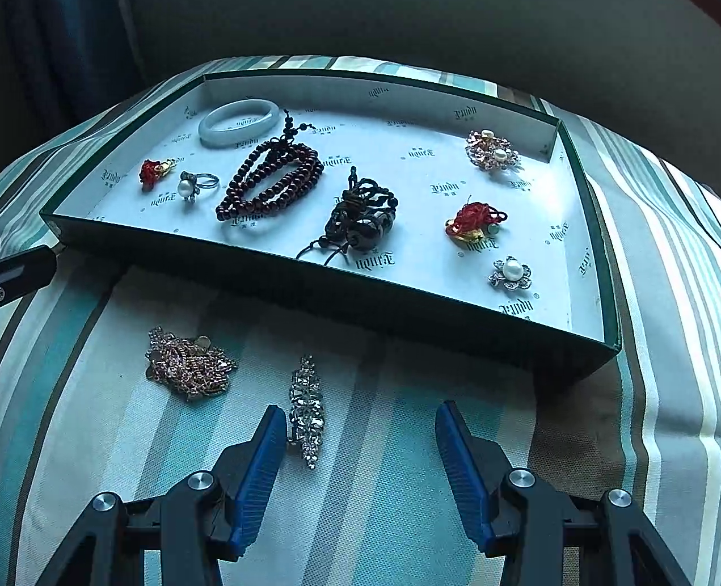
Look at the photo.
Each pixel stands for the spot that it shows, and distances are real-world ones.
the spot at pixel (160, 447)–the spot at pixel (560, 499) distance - 141mm.
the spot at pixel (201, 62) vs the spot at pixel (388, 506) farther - The spot at pixel (201, 62).
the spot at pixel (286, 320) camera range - 151mm.
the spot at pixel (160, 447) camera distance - 115mm.
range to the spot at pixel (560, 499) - 59mm.
